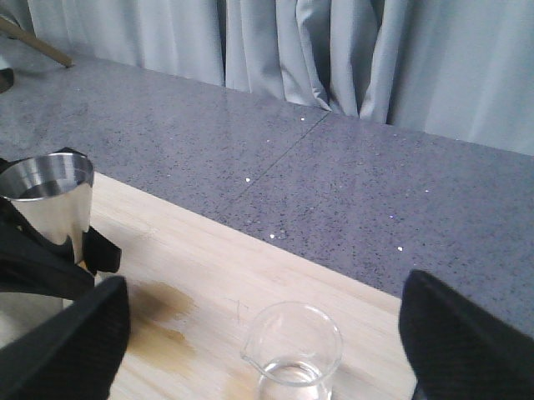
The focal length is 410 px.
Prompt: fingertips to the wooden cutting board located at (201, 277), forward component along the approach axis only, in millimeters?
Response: Along the tool axis, the wooden cutting board sits beyond the tool tip by 185 mm.

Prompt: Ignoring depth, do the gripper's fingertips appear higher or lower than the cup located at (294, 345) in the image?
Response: In the image, the gripper's fingertips appear higher than the cup located at (294, 345).

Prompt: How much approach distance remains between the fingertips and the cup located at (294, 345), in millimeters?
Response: Looking down the gripper's axis, the fingertips are behind the cup located at (294, 345) by 92 mm.

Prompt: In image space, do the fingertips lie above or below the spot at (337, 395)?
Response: In the frame, the fingertips are above the spot at (337, 395).

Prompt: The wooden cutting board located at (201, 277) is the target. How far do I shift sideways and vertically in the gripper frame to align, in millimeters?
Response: The in-plane displacement from the gripper axis to the wooden cutting board located at (201, 277) amounts to 53 mm left and 108 mm down.

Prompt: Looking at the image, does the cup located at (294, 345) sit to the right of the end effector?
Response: Yep

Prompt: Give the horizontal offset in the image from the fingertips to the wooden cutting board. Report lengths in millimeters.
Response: To be in line with the wooden cutting board, the fingertips should slide 53 mm left.

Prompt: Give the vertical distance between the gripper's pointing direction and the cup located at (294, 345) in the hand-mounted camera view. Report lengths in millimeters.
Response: In the gripper frame, the vertical correction needed to align with the cup located at (294, 345) is 96 mm down.

